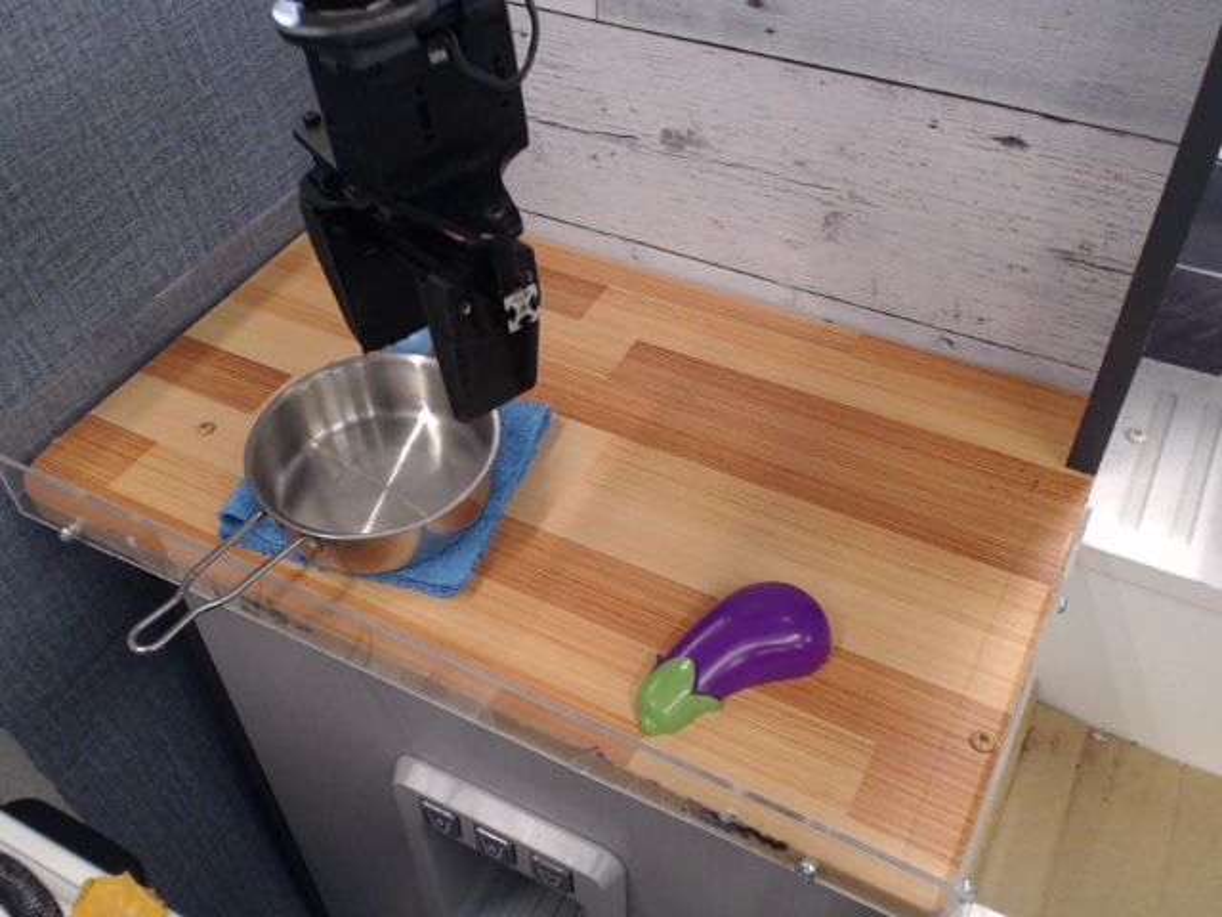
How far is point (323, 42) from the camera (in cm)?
27.0
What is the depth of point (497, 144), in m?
0.311
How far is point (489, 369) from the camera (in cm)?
32.2
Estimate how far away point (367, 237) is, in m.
0.336
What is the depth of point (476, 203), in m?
0.290
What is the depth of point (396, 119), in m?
0.288
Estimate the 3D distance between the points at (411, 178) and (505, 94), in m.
0.034
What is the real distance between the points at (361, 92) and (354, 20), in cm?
1.7
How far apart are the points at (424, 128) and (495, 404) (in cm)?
7.8
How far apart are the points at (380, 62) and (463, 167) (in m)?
0.037
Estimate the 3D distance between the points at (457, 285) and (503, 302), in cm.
1.2
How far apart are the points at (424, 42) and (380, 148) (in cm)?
2.8
